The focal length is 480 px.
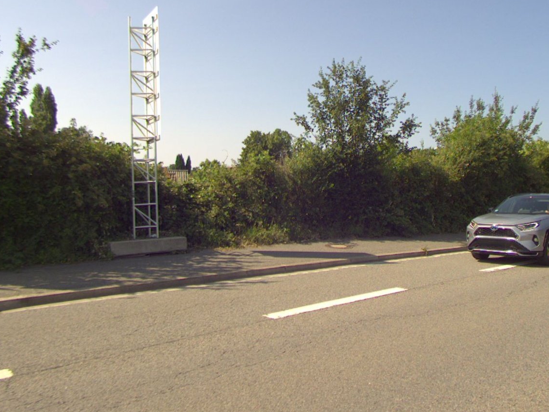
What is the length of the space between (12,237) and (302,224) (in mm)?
7807

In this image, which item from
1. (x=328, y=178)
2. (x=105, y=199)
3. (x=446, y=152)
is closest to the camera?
(x=105, y=199)

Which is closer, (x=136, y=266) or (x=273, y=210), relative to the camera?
(x=136, y=266)

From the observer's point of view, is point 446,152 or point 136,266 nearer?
point 136,266

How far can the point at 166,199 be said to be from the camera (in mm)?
12359

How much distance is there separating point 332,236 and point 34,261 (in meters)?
8.20

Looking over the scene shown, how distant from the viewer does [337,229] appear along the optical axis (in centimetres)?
1507

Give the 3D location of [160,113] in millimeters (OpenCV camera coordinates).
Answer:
(-2627, -2061, 11029)

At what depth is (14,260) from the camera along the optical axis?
9124 mm

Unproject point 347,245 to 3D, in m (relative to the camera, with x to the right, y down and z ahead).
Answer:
(1.99, 1.04, 13.16)

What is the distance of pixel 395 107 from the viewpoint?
49.0 ft

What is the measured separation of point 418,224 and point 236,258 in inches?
343

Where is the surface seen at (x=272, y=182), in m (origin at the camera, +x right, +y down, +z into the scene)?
(-0.06, -0.67, 14.31)

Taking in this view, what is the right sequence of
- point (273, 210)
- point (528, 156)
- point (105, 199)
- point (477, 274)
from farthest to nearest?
point (528, 156)
point (273, 210)
point (105, 199)
point (477, 274)

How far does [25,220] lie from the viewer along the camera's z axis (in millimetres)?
9719

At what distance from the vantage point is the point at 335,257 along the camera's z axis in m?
11.3

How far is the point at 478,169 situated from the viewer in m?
19.0

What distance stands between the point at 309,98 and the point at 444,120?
32.5 feet

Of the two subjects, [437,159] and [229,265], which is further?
[437,159]

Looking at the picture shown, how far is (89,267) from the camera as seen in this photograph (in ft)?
31.0

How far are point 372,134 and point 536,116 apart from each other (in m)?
9.18

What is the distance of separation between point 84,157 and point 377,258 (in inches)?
287

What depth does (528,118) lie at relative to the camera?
70.1 ft
